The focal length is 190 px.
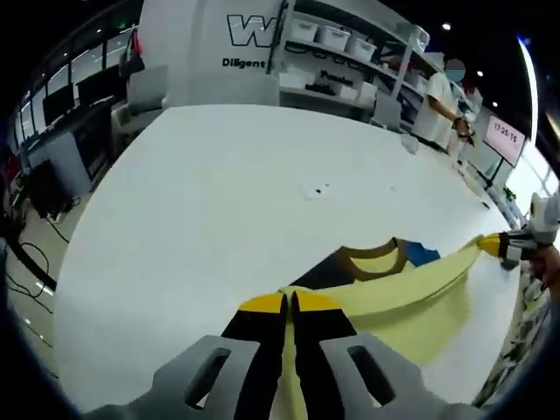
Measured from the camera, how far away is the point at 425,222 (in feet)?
1.15

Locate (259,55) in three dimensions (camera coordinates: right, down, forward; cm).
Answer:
(-30.1, -188.3, 167.1)

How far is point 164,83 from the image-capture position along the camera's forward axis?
1232 mm

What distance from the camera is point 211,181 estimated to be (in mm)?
317

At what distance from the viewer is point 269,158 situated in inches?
15.80

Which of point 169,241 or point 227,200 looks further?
point 227,200

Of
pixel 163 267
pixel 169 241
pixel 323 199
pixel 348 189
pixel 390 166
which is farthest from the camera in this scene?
pixel 390 166

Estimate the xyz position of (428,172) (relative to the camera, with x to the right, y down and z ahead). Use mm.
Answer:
(611, -158, 602)

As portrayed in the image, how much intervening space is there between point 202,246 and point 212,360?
19.5 centimetres

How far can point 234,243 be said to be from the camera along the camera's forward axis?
0.24m

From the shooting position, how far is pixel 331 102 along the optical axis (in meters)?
2.19

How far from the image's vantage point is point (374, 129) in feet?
2.70

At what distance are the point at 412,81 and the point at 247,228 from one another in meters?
3.12

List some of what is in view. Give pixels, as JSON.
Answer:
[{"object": "garment", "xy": [410, 289]}]

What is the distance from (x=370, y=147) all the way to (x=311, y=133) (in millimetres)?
231

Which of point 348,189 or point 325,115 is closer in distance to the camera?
point 348,189

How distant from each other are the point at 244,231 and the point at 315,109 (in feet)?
8.08

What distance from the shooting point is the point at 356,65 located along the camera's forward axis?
75.82 inches
